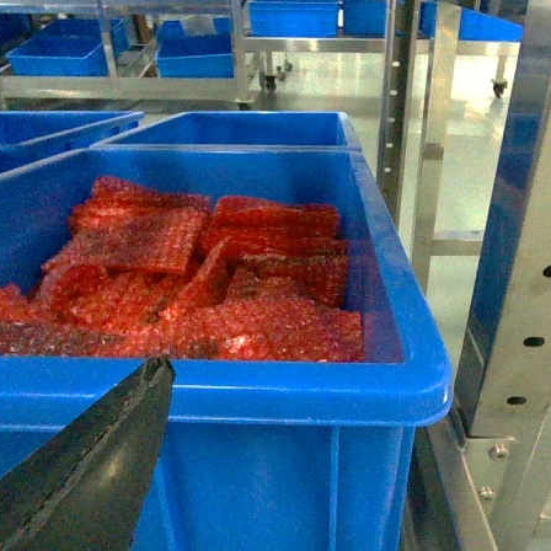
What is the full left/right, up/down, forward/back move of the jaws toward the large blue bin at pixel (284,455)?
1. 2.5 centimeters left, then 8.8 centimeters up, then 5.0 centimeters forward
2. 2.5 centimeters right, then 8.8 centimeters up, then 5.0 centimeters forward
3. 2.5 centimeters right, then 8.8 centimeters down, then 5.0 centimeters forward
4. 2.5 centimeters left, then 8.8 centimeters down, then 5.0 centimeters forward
4. 2.5 centimeters left, then 8.8 centimeters down, then 5.0 centimeters forward
